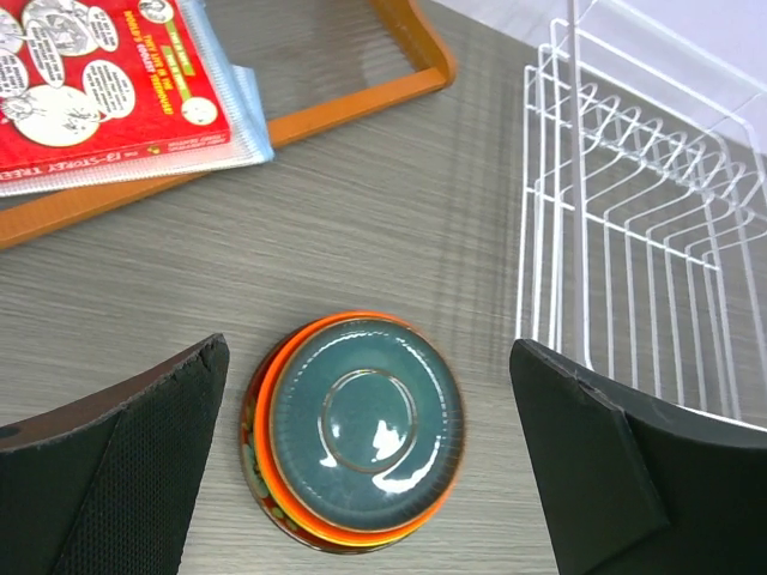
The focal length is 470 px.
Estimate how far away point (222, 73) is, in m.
0.360
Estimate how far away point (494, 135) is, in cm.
49.9
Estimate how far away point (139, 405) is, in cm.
9.3
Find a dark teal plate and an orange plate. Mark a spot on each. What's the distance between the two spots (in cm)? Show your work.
Dark teal plate: pixel (366, 419), depth ≈ 31.1 cm
Orange plate: pixel (291, 506), depth ≈ 28.2 cm
Gap in the image plane ≈ 6.3 cm
Depth gap = 31.1 - 28.2 = 2.9 cm
Total distance = sqrt(gap in the image plane^2 + depth gap^2) = sqrt(6.3^2 + 2.9^2) = 6.9 cm
